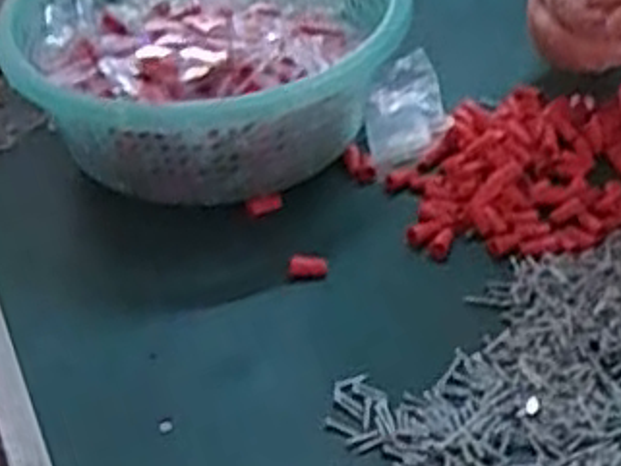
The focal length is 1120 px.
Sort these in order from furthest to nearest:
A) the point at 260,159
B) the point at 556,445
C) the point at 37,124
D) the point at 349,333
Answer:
1. the point at 37,124
2. the point at 260,159
3. the point at 349,333
4. the point at 556,445

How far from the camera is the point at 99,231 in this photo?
0.728 metres

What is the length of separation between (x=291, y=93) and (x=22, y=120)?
0.874 ft

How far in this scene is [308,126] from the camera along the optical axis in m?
0.713

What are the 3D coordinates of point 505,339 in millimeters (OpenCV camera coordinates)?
(108, 59, 635)

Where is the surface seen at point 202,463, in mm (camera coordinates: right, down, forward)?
(-57, 120, 587)

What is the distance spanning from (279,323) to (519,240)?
158 millimetres

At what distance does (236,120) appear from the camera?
675mm

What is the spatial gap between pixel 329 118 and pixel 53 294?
207 mm

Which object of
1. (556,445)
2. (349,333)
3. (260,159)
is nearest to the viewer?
(556,445)

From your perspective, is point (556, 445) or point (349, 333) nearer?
point (556, 445)

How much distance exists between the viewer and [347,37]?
31.21 inches

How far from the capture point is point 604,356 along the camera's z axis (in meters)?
0.622

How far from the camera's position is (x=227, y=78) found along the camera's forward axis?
0.694 metres

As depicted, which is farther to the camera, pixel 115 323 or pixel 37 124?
pixel 37 124

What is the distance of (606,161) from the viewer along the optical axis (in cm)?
75.5

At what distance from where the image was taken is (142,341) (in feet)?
2.143

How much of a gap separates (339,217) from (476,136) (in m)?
0.112

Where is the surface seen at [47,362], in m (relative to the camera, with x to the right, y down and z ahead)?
(-0.152, 0.075, 0.642)

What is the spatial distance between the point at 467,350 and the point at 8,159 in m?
0.373

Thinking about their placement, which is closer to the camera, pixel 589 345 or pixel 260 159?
pixel 589 345

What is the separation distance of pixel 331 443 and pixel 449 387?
73mm

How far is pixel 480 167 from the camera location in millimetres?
745
